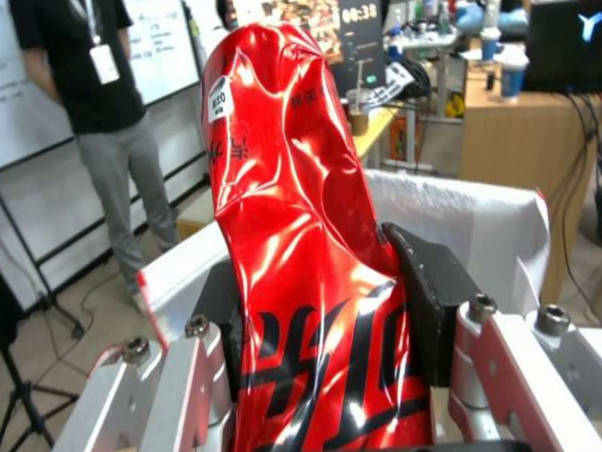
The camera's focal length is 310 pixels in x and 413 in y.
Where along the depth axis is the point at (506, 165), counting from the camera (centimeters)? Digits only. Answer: 109.6
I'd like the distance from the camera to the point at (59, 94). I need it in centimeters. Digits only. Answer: 120.7
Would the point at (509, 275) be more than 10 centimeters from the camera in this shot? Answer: Yes.
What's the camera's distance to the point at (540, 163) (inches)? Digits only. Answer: 41.5
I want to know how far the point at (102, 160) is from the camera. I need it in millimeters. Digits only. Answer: 1359
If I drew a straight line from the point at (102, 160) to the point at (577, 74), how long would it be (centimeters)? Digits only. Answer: 182.5
